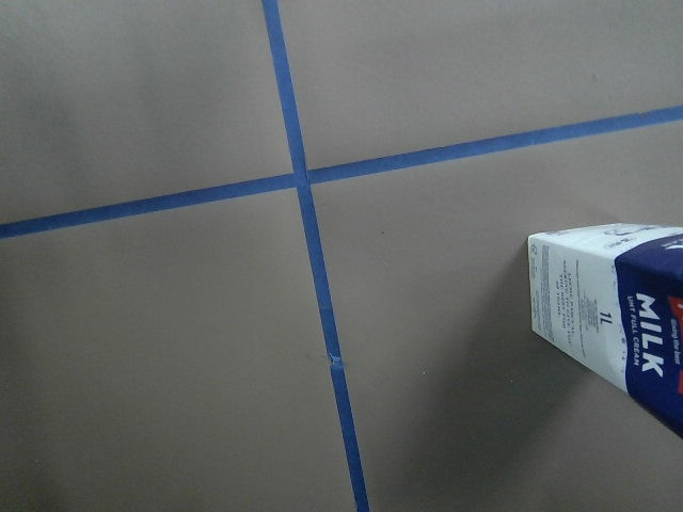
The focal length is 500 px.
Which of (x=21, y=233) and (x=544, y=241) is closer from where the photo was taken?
(x=544, y=241)

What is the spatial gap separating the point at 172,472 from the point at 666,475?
1.241ft

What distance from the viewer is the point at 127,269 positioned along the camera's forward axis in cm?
35.1

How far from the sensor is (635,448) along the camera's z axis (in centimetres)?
37.6

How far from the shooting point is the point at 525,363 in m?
0.365

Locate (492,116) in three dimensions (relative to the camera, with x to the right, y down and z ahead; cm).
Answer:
(10.2, -9.7, 33.7)

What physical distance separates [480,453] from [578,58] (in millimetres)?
291

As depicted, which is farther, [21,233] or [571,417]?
[571,417]

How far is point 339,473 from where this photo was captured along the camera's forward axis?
0.377 meters

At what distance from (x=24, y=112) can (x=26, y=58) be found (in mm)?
36

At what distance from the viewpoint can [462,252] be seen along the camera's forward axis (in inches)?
13.84

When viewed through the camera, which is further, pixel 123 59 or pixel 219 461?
pixel 219 461

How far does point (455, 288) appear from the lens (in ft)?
1.167

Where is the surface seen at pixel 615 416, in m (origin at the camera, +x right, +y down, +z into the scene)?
(0.205, 0.118, 0.372)

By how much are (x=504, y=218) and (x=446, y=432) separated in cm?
16.5

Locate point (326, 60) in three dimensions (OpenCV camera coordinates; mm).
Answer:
(-11, -132, 330)

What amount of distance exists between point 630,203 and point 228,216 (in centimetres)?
28.1

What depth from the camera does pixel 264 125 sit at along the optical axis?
337mm

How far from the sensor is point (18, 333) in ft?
1.173

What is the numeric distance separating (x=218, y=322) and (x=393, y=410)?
0.144m

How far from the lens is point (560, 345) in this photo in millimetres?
316

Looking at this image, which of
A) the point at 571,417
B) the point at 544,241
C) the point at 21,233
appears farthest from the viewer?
the point at 571,417

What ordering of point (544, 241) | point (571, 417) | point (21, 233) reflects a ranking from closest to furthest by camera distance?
point (544, 241), point (21, 233), point (571, 417)
